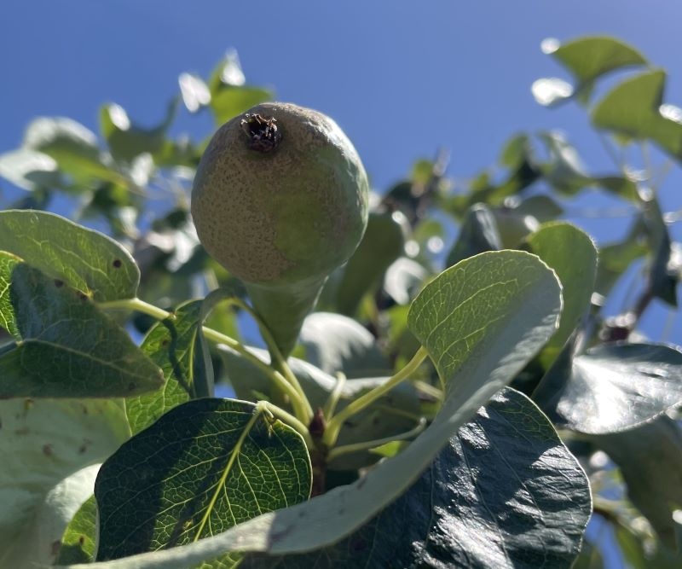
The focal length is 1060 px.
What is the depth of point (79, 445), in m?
0.27
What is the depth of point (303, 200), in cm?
23.8
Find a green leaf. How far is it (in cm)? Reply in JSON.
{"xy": [197, 477], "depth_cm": 23.7}
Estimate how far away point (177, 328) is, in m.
0.27
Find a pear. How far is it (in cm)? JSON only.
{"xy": [281, 207], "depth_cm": 23.8}
